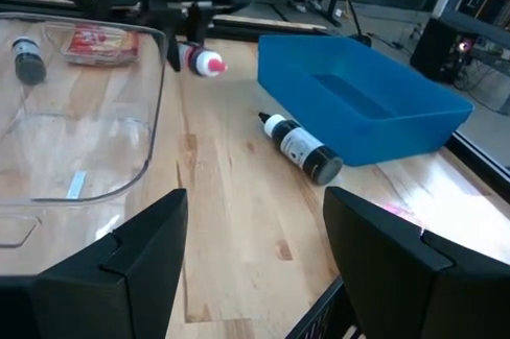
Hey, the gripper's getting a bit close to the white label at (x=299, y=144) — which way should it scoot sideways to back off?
left
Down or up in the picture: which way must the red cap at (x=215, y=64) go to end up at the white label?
down
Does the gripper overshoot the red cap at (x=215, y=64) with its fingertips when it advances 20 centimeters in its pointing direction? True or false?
false
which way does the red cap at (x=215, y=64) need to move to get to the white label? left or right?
right
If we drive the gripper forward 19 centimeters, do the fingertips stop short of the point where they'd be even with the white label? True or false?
true
